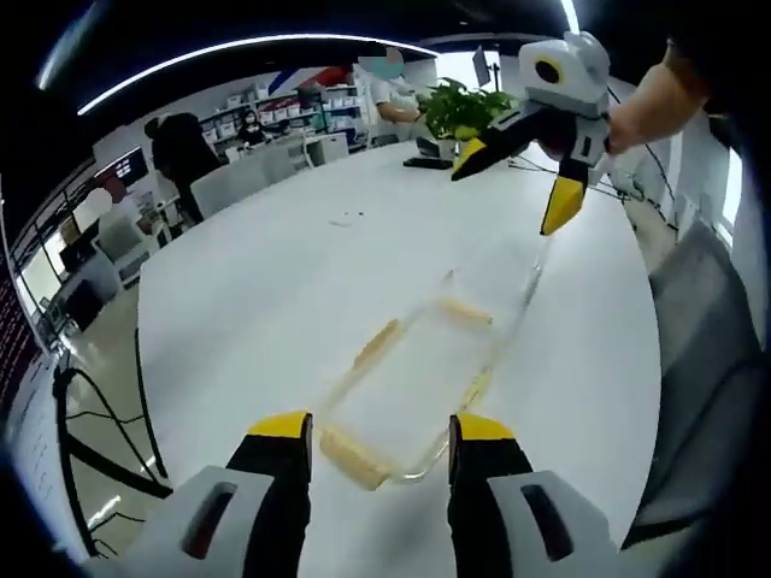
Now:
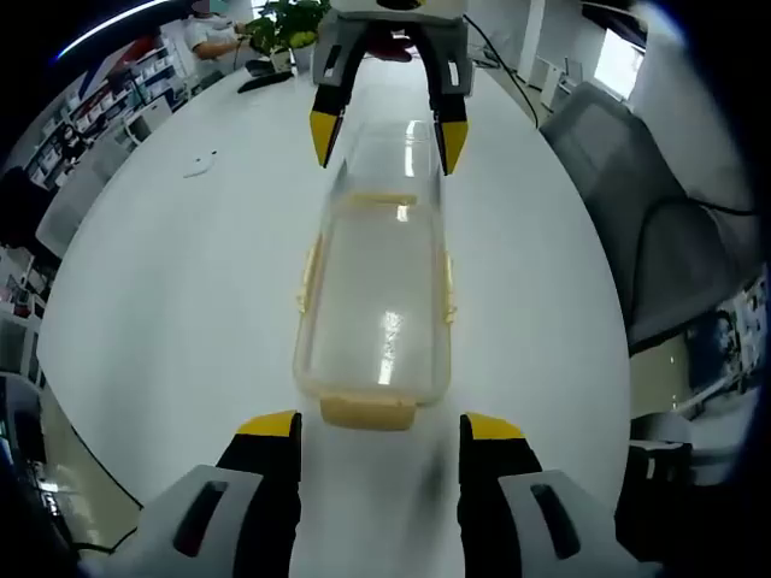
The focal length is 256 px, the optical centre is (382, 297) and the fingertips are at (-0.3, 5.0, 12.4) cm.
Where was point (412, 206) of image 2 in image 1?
[486, 325]
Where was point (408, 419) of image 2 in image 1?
[376, 483]
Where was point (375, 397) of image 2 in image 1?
[360, 451]
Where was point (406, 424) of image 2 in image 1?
[373, 486]
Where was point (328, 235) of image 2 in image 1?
[407, 323]
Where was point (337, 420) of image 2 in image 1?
[326, 451]
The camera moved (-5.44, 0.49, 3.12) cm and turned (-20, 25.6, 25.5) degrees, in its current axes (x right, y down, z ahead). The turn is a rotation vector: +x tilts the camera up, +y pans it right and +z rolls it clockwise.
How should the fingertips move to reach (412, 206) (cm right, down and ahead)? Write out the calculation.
Same point in image 1: (486, 325)
Lens distortion: too large to triangulate
Depth by eye ≈ 24.2 cm
Right of the camera ≈ 3.0 cm
Down from the camera ≈ -9.1 cm
From the fingertips = (right, down, depth) - fingertips = (3.0, -9.1, 24.2) - (-0.3, 5.0, 12.4) = (3.3, -14.1, 11.8) cm
Between the fingers? no
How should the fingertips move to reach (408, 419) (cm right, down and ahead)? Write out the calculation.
Same point in image 1: (376, 483)
Lens distortion: too large to triangulate
Depth by eye ≈ 15.2 cm
Right of the camera ≈ 1.7 cm
Down from the camera ≈ 7.9 cm
From the fingertips = (right, down, depth) - fingertips = (1.7, 7.9, 15.2) - (-0.3, 5.0, 12.4) = (2.0, 2.9, 2.8) cm
Between the fingers? no
